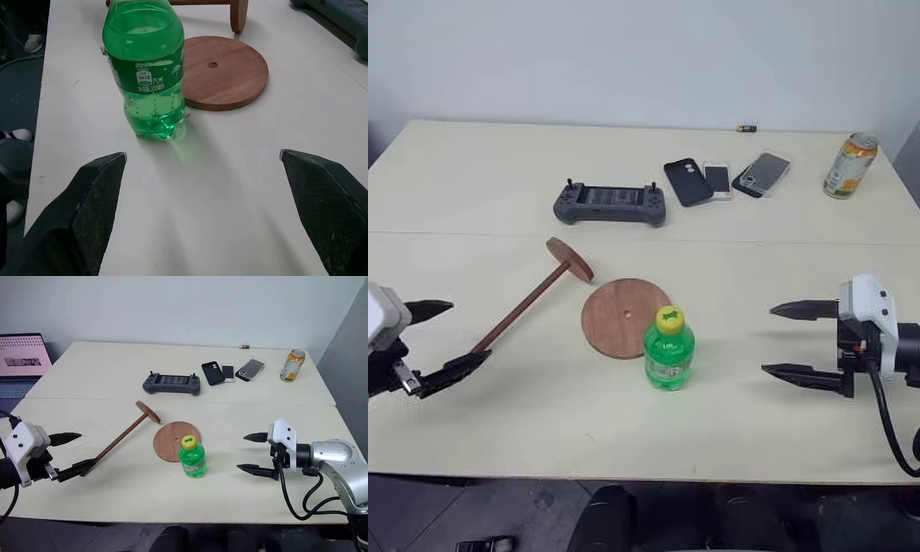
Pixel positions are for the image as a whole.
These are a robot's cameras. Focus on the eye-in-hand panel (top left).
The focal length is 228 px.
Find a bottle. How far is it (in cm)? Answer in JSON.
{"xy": [146, 74], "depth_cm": 16.0}
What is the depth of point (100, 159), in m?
0.089
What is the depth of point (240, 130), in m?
0.240
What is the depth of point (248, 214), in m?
0.187
